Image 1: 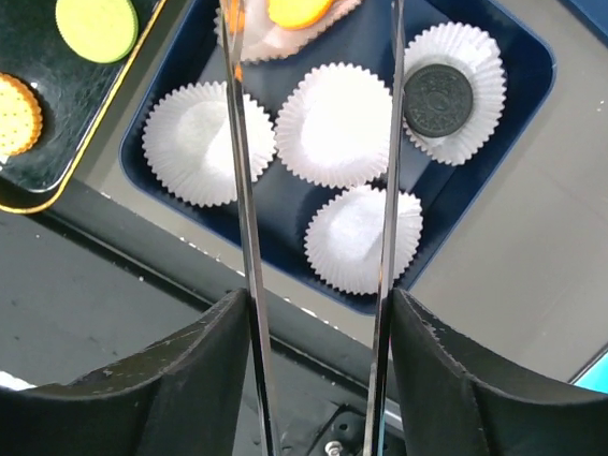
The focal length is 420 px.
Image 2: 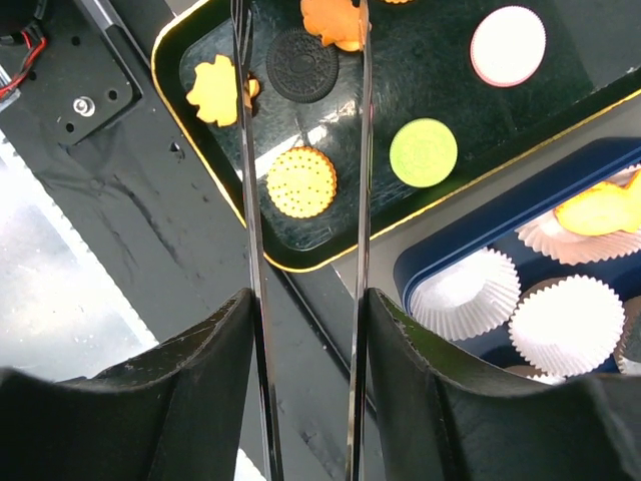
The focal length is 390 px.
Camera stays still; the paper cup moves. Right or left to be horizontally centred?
left
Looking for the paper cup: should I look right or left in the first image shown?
left
